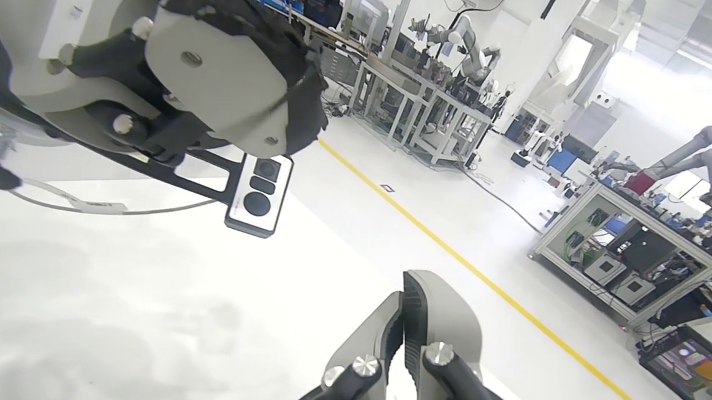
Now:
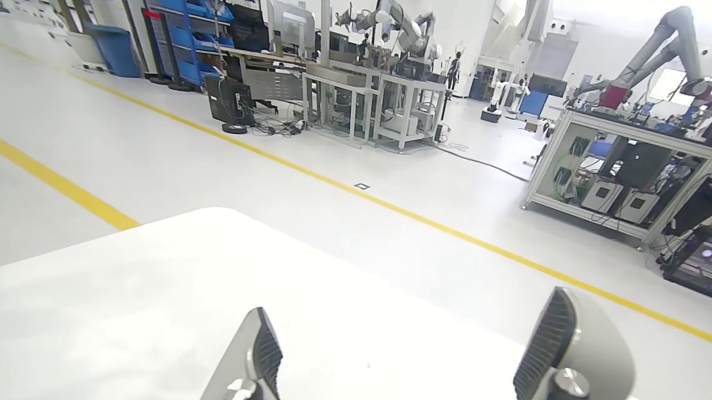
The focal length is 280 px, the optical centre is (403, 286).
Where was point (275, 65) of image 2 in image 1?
[337, 45]
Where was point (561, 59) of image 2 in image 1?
[597, 129]
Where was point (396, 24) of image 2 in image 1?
[464, 48]
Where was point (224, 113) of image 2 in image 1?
hidden
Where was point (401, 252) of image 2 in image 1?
[409, 265]
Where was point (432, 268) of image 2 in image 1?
hidden
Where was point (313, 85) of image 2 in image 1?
[368, 76]
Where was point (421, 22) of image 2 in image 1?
[487, 54]
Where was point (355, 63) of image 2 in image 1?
[414, 69]
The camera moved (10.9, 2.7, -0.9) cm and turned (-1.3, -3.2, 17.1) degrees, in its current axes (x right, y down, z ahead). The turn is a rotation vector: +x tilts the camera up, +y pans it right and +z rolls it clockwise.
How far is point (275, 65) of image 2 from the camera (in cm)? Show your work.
Same point in image 1: (337, 45)
Lens distortion: small
Corrected for the turn = (337, 45) rotated by (1.3, 3.2, -17.1) degrees = (283, 66)
Disparity in x = 283 - 275 = 8 px, too small to triangulate
Estimated depth ≈ 336.1 cm
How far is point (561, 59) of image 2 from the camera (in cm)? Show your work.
Same point in image 1: (597, 129)
Lens distortion: small
Corrected for the turn = (597, 129) rotated by (1.3, 3.2, -17.1) degrees = (564, 59)
Disparity in x = 564 - 561 = 3 px, too small to triangulate
Estimated depth ≈ 494.0 cm
